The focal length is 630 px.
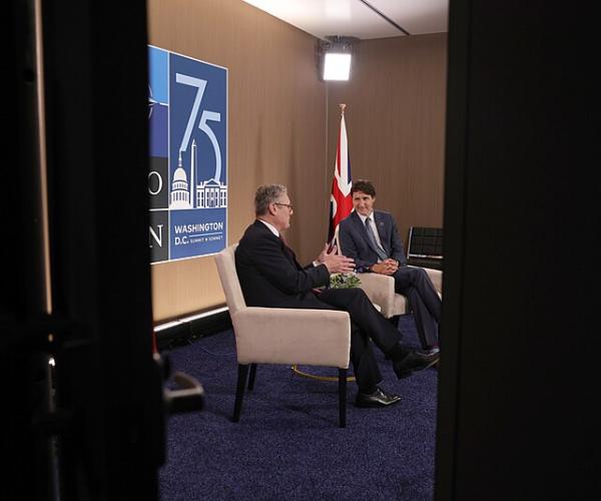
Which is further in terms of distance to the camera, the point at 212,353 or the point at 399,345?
the point at 212,353

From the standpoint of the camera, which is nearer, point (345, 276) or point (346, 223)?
point (345, 276)

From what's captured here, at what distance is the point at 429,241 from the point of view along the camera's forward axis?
22.7 feet

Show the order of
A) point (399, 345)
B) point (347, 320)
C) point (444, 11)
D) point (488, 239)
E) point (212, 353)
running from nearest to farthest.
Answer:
point (488, 239) → point (347, 320) → point (399, 345) → point (212, 353) → point (444, 11)

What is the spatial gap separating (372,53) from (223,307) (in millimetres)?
3421

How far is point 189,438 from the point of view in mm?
3143

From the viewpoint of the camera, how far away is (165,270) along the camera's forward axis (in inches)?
196

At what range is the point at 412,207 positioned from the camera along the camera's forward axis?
23.4ft

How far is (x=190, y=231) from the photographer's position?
519 centimetres

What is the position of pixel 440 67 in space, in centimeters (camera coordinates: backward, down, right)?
(-681, -197, 151)

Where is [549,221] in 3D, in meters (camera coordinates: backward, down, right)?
(-1.17, -0.05, 0.46)

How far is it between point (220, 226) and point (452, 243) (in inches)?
175

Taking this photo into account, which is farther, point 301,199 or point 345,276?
point 301,199

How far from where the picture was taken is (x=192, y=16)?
16.6 feet

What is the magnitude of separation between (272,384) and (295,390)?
18cm

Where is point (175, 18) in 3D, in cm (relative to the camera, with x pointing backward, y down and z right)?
(-489, -180, -97)

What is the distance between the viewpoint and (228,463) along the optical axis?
287 cm

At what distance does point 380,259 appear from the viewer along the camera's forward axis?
5082 millimetres

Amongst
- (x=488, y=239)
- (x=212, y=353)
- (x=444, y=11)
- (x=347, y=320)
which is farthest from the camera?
(x=444, y=11)

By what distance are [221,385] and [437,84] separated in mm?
4364

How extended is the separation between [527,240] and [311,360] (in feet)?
7.31

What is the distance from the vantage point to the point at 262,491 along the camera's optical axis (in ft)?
8.52

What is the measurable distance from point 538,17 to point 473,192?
34 cm
